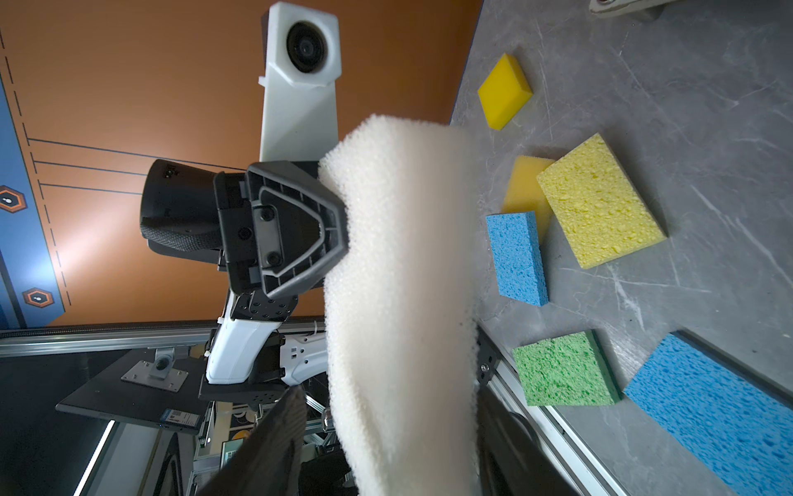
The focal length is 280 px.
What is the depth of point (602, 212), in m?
0.301
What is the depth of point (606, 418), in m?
0.308
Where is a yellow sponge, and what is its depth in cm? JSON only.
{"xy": [609, 226], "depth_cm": 29.6}
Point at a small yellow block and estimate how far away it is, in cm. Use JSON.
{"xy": [524, 199], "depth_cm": 39.3}
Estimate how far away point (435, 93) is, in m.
0.641
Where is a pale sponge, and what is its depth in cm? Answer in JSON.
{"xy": [397, 171], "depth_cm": 7.0}
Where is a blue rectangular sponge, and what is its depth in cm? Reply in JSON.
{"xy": [687, 401], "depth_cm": 24.1}
